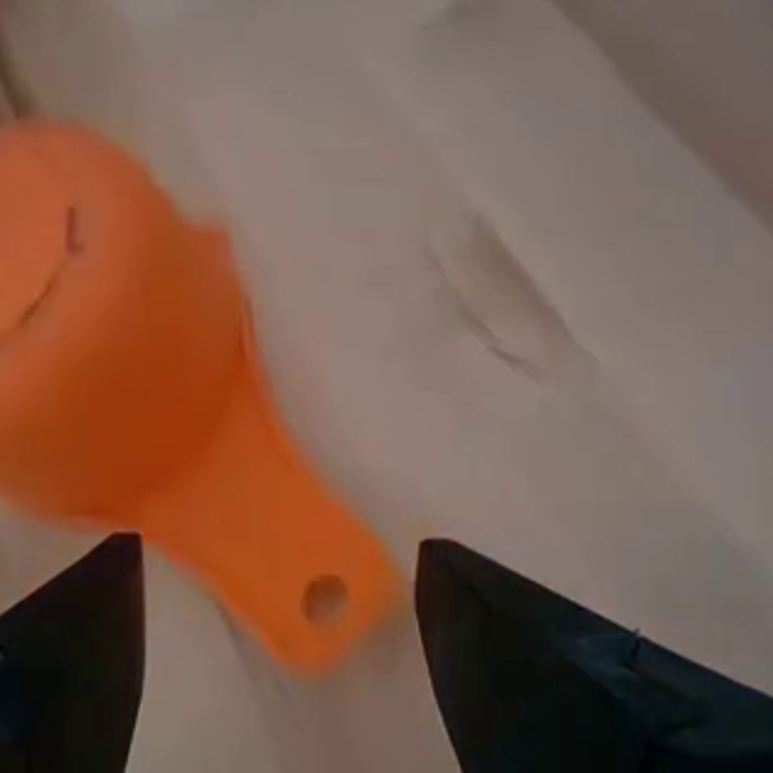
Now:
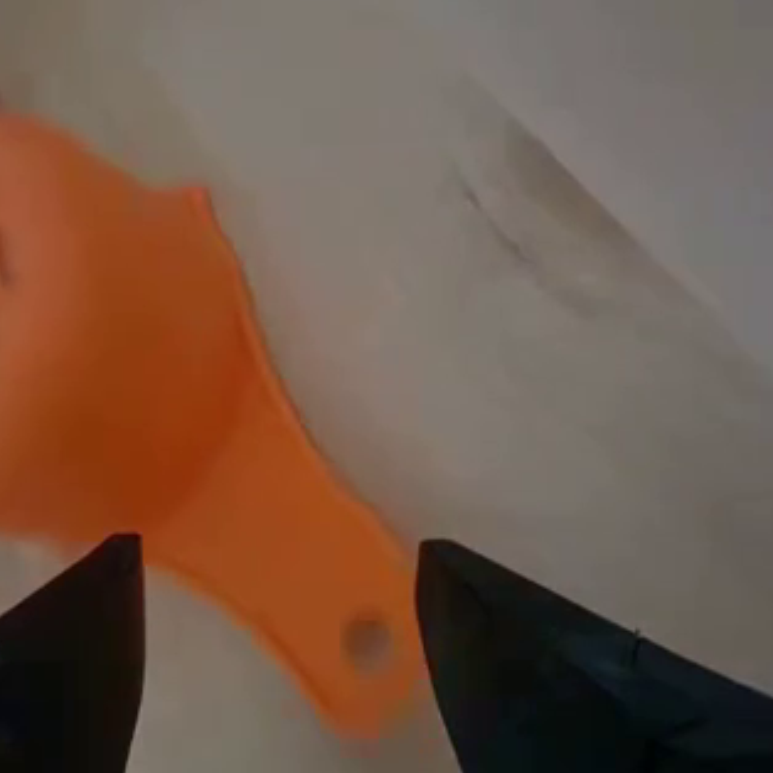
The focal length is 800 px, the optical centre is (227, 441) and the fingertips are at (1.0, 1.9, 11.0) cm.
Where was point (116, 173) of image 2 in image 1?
[166, 196]
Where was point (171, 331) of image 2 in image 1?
[193, 323]
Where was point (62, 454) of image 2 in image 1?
[89, 403]
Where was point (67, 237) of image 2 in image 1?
[130, 229]
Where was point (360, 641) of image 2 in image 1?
[319, 602]
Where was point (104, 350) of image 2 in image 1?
[143, 324]
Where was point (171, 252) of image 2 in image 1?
[199, 266]
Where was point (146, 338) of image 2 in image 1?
[175, 323]
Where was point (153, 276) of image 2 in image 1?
[186, 278]
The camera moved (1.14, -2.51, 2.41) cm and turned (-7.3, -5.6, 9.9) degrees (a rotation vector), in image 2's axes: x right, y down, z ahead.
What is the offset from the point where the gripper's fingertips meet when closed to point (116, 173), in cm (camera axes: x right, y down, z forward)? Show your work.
Same point in image 1: (166, 196)
Lens distortion: small
Without the rotation = (166, 196) rotated by (7.3, 5.6, -9.9) degrees = (191, 90)
Disparity in y = 90 - 173 = -83 px
Pixels from centre = 90 - 441 = -351 px
Depth = (focal length * move down - pixels from centre * move ahead) / disparity = (800 * (-2.51) - (-351) * 2.41) / (-83) = (-2008 - (-845.91)) / (-83) = -1162.09 / (-83) = 14.0 cm
Right of the camera = (x - centre x) * depth / focal length = (116 - 227) * 14.0 / 800 = -1.9 cm
Down from the camera = (y - centre y) * depth / focal length = (173 - 441) * 14.0 / 800 = -4.7 cm
Offset = (right, down, depth) - fingertips = (-1.9, -4.7, 14.0) - (1.0, 1.9, 11.0) = (-2.9, -6.6, 3.0) cm
If I closed now, would that point be between the fingertips? no
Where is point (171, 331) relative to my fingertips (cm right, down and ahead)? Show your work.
Same point in image 1: (193, 323)
Lens distortion: small
Without the rotation = (193, 323) rotated by (7.3, 5.6, -9.9) degrees = (242, 218)
Disparity in y = 218 - 331 = -113 px
Pixels from centre = 218 - 441 = -223 px
Depth = (focal length * move down - pixels from centre * move ahead) / disparity = (800 * (-2.51) - (-223) * 2.41) / (-113) = (-2008 - (-537.43)) / (-113) = -1470.57 / (-113) = 13.0 cm
Right of the camera = (x - centre x) * depth / focal length = (171 - 227) * 13.0 / 800 = -0.9 cm
Down from the camera = (y - centre y) * depth / focal length = (331 - 441) * 13.0 / 800 = -1.8 cm
Offset = (right, down, depth) - fingertips = (-0.9, -1.8, 13.0) - (1.0, 1.9, 11.0) = (-1.9, -3.7, 2.0) cm
If I closed now, would that point be between the fingertips? no
